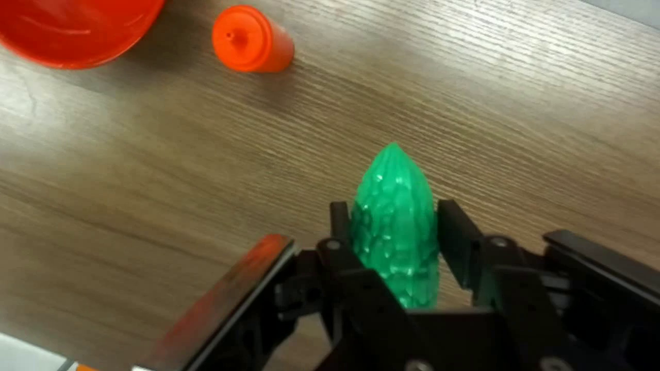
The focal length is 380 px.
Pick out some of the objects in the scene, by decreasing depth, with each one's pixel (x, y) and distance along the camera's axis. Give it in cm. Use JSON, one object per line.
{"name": "red bowl", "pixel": [60, 34], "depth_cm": 28.2}
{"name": "orange toy bottle", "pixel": [244, 39], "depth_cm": 21.0}

